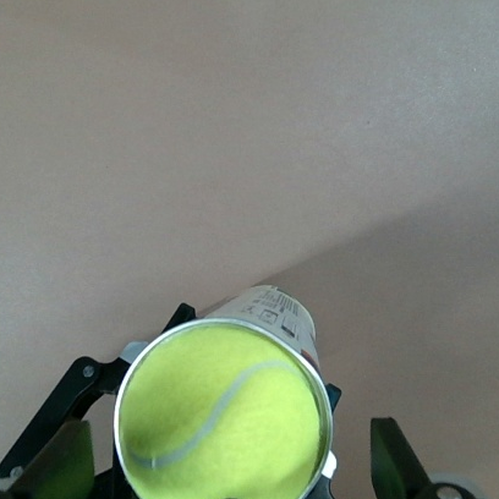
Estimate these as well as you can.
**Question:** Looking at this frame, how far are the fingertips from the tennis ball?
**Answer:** Approx. 1.4 cm

